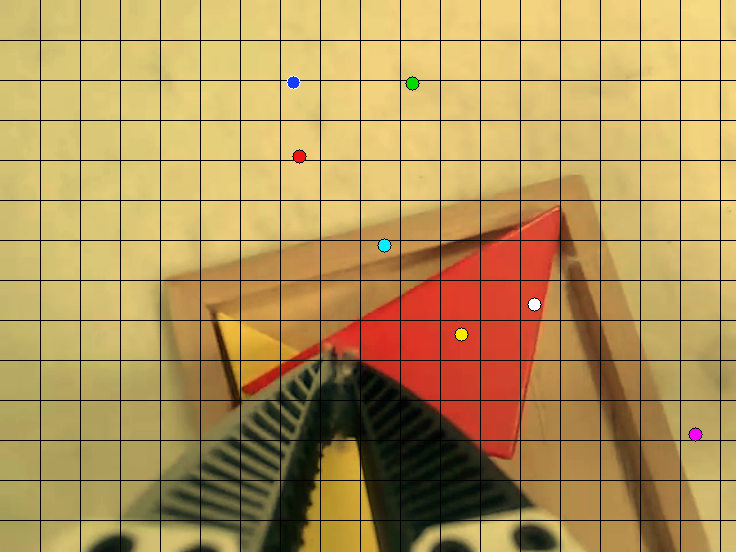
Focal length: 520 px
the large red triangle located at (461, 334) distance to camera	126mm.
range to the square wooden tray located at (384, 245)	134mm.
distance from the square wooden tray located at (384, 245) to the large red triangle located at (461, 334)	29mm.
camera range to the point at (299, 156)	137mm.
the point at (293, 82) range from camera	138mm.
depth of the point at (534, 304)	128mm.
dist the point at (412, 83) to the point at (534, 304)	67mm.
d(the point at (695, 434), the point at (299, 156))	132mm.
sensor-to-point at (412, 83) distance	142mm.
